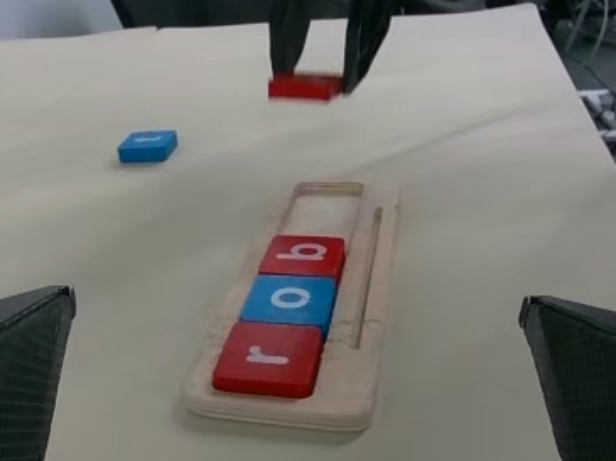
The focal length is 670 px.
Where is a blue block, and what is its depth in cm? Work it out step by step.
Pixel: (279, 301)
Opposite edges: (249, 293), (331, 307)
Size in the image = √((331 - 249)² + (307 - 293)²) = 83 px
Physical size ≈ 3.3 cm
Depth = focal length · physical size / size in the image = 670 · 3.3 / 83 = 26.6 cm
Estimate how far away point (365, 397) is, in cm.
21.8
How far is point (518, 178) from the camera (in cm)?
35.5
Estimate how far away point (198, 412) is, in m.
0.23
